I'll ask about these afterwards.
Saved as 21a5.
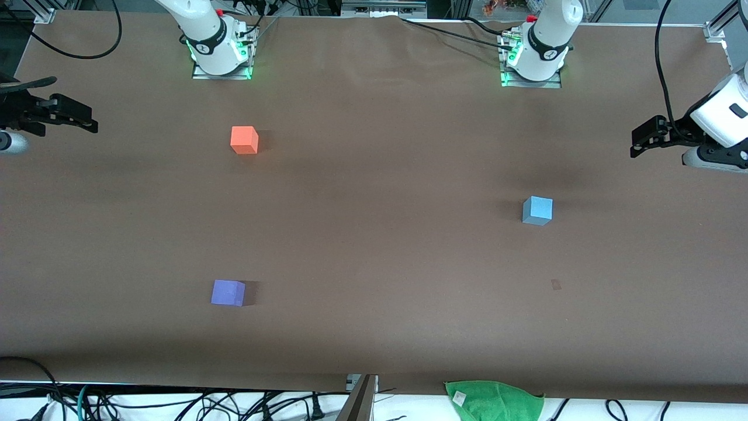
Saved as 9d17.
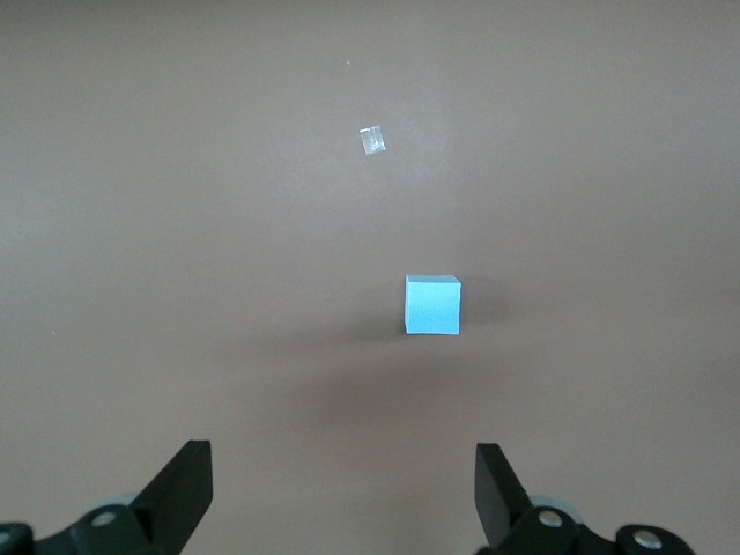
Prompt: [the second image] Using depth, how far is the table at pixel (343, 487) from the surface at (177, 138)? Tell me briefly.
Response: 0.484 m or so.

